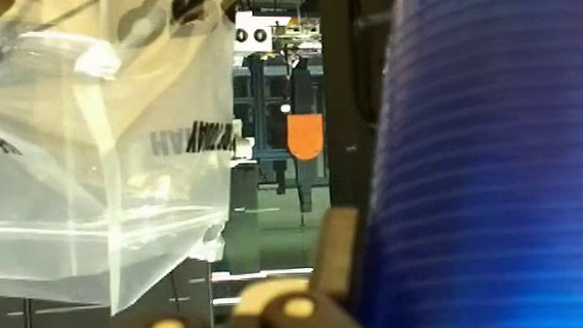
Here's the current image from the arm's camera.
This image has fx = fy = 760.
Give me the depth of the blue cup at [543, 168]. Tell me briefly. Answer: Maybe 12.4 cm.
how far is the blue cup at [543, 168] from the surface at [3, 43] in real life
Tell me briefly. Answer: That's roughly 50.5 cm.
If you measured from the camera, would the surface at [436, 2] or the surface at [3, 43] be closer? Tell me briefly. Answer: Pretty sure it's the surface at [436, 2].
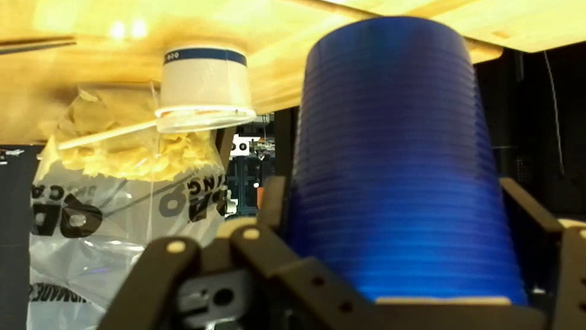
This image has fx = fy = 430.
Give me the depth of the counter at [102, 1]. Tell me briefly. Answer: Maybe 29.7 cm.
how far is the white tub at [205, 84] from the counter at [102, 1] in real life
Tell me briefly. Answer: That's roughly 11.1 cm.
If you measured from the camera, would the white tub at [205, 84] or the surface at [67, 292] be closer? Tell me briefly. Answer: Pretty sure it's the white tub at [205, 84].
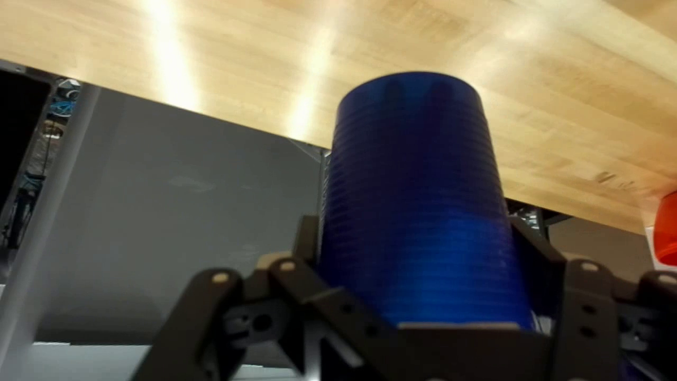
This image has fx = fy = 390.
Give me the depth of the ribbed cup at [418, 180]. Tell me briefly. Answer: Maybe 12.9 cm.
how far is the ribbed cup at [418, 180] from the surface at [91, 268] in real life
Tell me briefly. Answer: That's roughly 115.1 cm.
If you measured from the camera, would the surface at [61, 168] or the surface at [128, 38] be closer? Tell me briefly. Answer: Pretty sure it's the surface at [128, 38].
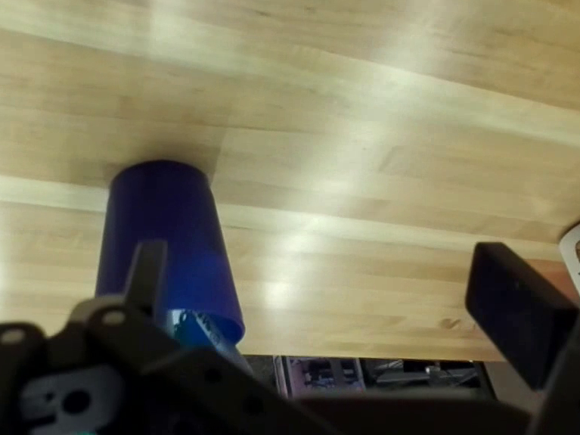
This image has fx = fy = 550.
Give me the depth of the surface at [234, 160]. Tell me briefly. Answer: Maybe 32.1 cm.
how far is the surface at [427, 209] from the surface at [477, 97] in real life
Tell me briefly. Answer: That's roughly 11.5 cm.
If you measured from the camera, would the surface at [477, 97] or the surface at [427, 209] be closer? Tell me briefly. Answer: Pretty sure it's the surface at [477, 97].
